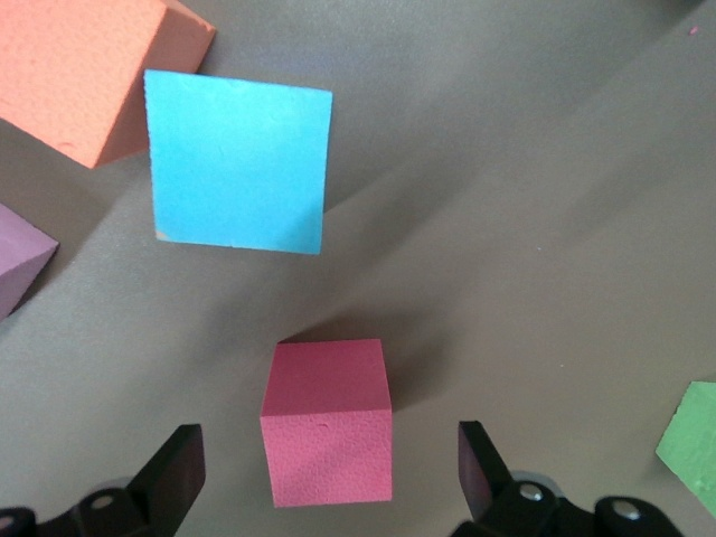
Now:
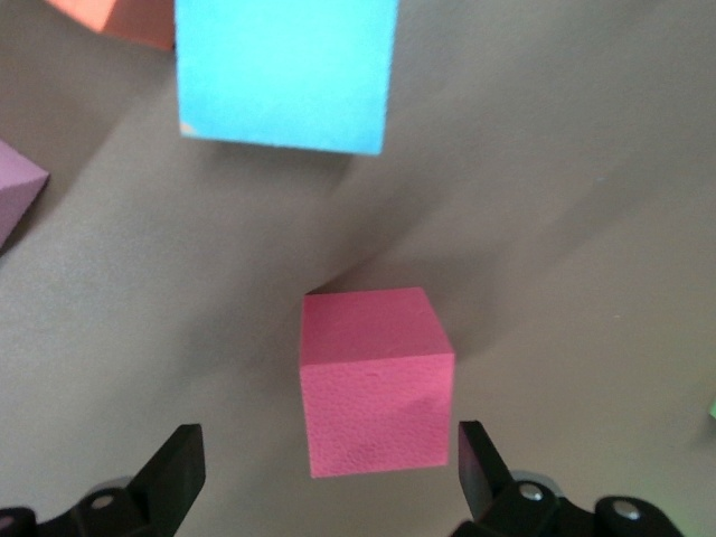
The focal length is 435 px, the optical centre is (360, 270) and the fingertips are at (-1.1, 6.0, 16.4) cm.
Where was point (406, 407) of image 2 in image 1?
[353, 452]
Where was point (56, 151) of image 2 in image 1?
[64, 225]
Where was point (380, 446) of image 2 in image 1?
[333, 483]
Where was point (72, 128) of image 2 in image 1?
[77, 206]
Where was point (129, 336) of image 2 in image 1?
[126, 373]
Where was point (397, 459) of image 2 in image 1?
[348, 494]
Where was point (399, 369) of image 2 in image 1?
[345, 421]
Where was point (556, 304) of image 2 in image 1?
[503, 354]
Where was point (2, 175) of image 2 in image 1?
[19, 248]
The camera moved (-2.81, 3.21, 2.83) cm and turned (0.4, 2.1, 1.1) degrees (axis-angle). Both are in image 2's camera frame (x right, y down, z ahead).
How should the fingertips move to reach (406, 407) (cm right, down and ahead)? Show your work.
Same point in image 1: (353, 452)
Lens distortion: small
Without the rotation = (353, 452) rotated by (-0.4, -2.1, -1.1) degrees = (341, 456)
Shift in x = 341 - 406 = -65 px
Pixels from centre = 341 - 360 = -19 px
Depth = (focal length · move right - pixels from centre · move ahead) / shift = (435 · (-2.81) - (-19) · 2.83) / (-65) = (-1222.35 - (-53.77)) / (-65) = -1168.58 / (-65) = 18.0 cm
Right of the camera = (x - centre x) · depth / focal length = (406 - 360) · 18.0 / 435 = 1.9 cm
Down from the camera = (y - centre y) · depth / focal length = (407 - 270) · 18.0 / 435 = 5.7 cm
Offset = (right, down, depth) - fingertips = (1.9, 5.7, 18.0) - (-1.1, 6.0, 16.4) = (3.0, -0.3, 1.6) cm
Would the fingertips close on that exact spot? no
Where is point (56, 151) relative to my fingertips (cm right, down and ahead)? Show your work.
Same point in image 1: (64, 225)
Lens distortion: small
Without the rotation = (64, 225) rotated by (-0.4, -2.1, -1.1) degrees = (39, 233)
Shift in y = 233 - 151 = 82 px
Pixels from centre = 233 - 270 = -37 px
Depth = (focal length · move down - pixels from centre · move ahead) / shift = (435 · 3.21 - (-37) · 2.83) / 82 = (1396.35 - (-104.71)) / 82 = 1501.06 / 82 = 18.3 cm
Right of the camera ≈ -13.0 cm
Down from the camera ≈ -5.1 cm
Offset = (right, down, depth) - fingertips = (-13.0, -5.1, 18.3) - (-1.1, 6.0, 16.4) = (-11.9, -11.1, 1.9) cm
Would the fingertips close on that exact spot? no
